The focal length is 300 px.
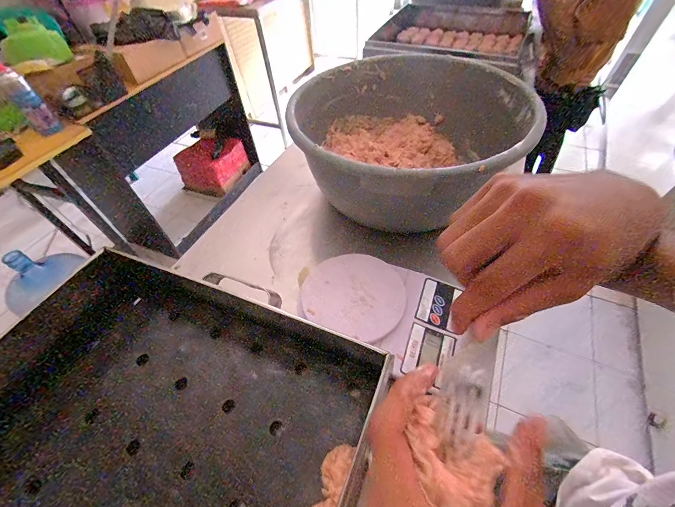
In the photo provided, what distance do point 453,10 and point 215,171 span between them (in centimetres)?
134.7

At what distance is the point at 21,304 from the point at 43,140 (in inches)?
21.70

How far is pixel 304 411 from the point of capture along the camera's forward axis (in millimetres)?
332

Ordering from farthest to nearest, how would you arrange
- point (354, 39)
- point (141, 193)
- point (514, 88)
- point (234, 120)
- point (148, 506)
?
point (354, 39), point (141, 193), point (234, 120), point (514, 88), point (148, 506)

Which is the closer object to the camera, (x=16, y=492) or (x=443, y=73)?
(x=16, y=492)

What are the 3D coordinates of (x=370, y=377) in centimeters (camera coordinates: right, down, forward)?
(3.6, 13.8, 33.7)

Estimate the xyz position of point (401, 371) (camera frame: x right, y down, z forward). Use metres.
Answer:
(0.074, 0.137, 0.350)

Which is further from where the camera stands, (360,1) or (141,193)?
(360,1)

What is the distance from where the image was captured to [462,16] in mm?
1058

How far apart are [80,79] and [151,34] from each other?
1.114 feet

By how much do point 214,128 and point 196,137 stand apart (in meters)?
0.228

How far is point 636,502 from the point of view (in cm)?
33.0

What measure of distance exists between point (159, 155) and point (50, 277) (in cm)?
110.8

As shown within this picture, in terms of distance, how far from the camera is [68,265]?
1.103 meters

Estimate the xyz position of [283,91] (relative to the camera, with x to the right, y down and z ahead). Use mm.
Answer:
(-456, -1356, 2533)

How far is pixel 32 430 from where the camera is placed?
0.330 metres

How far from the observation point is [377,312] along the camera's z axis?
15.33 inches

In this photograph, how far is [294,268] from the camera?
1.609 feet

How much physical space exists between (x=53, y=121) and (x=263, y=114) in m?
1.430

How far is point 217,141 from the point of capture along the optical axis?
168.8 centimetres

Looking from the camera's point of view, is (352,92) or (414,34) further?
(414,34)

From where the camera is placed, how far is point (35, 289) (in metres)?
1.038

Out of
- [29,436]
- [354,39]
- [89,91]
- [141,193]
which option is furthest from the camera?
[354,39]
